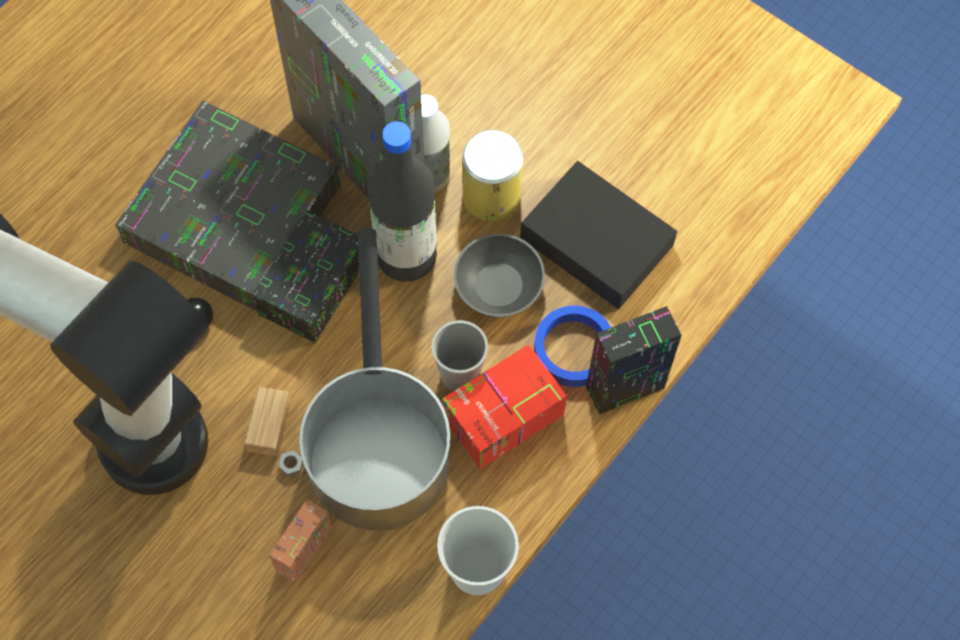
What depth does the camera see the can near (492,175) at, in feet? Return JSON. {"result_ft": 6.2}
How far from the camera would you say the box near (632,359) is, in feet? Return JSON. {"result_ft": 5.8}
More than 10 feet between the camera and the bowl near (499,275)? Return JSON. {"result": false}
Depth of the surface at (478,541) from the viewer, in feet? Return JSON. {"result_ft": 6.0}
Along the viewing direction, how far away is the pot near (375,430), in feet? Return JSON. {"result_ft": 6.2}
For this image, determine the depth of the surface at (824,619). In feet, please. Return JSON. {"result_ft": 8.7}
